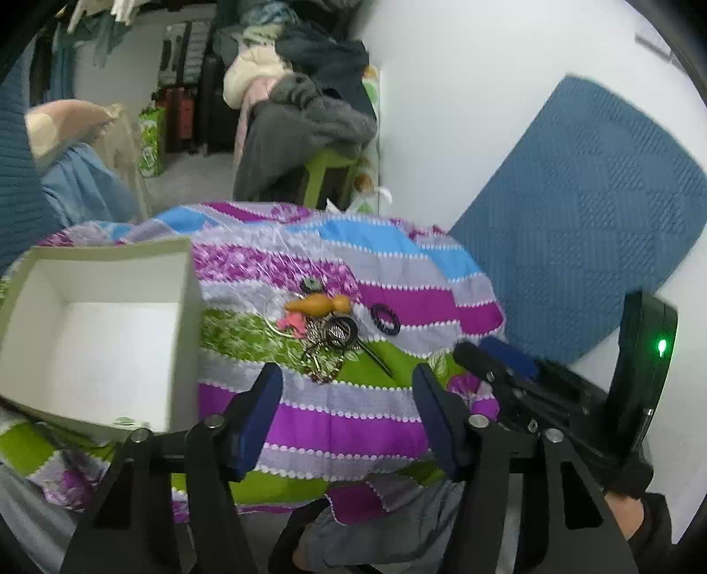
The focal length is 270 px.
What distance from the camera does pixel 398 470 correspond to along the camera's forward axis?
0.272 meters

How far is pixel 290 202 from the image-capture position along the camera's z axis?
0.825 m

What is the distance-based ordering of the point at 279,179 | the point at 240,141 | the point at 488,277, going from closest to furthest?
the point at 488,277 → the point at 279,179 → the point at 240,141

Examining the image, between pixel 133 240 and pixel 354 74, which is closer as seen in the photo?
pixel 133 240

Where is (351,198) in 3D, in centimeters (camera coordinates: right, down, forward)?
(1.2, -34.0, 90.7)

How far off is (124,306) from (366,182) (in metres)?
0.806

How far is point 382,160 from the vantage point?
0.868 meters

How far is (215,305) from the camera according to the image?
0.309m

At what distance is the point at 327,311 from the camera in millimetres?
335

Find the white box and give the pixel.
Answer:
[110, 326]

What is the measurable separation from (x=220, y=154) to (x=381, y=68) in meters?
1.058

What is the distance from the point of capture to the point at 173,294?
0.908 ft

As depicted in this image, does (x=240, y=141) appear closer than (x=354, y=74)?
No

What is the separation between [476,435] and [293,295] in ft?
1.031

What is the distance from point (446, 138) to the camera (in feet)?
1.902

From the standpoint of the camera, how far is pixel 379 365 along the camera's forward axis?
1.089ft

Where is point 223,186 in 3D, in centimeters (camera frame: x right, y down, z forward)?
(-61.8, -54.7, 117.5)

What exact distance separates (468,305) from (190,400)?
0.428m
